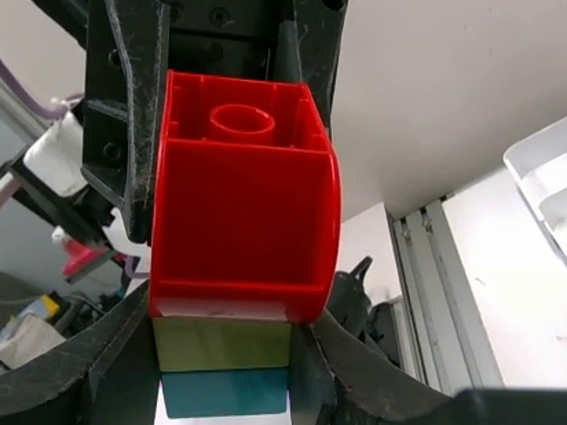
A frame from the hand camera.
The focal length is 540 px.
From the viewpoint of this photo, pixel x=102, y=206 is 522 mm away.
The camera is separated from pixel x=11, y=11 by 631 mm.
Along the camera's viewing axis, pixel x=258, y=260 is 96 mm out.
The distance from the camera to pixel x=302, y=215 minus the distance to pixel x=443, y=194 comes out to -650 mm.
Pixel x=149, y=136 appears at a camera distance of 124 mm.
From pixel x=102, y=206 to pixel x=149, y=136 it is 424 mm.
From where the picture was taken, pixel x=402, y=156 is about 725 mm away.
